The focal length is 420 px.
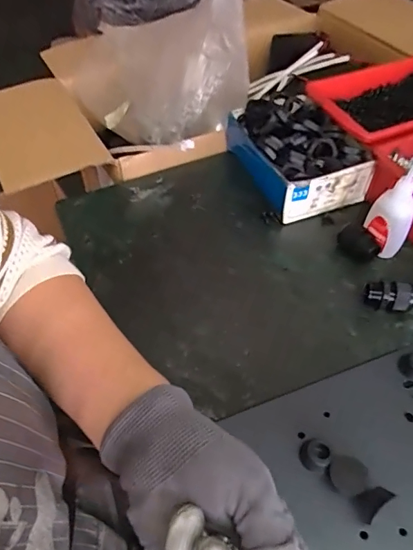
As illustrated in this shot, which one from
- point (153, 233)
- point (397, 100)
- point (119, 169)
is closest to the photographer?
point (153, 233)

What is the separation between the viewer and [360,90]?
2.002ft

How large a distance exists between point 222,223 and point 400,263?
0.617 feet

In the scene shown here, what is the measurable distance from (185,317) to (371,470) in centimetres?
20.1

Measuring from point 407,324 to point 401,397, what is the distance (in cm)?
8.7

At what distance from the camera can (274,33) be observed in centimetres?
83.7

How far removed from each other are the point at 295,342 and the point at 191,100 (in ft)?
1.265

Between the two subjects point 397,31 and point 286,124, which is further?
point 397,31

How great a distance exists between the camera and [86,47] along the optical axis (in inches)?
29.19

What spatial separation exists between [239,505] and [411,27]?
0.886 metres

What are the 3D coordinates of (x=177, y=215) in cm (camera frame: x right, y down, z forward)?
(-3.8, -5.9, 49.9)

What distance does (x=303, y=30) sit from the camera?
2.770 ft

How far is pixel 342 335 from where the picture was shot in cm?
38.8

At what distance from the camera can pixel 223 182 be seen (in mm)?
544

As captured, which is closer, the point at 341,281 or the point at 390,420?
the point at 390,420

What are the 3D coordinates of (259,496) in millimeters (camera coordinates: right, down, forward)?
(24, 105, 183)

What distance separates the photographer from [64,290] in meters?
0.305

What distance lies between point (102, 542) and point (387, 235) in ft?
1.265

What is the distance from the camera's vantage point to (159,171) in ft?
1.821

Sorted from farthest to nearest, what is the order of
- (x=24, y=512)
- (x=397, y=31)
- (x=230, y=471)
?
(x=397, y=31)
(x=24, y=512)
(x=230, y=471)

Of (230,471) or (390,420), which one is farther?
(390,420)

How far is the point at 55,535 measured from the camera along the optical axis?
25.3cm

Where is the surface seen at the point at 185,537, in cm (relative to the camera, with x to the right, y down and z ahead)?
(-1.1, 12.7, 18.1)
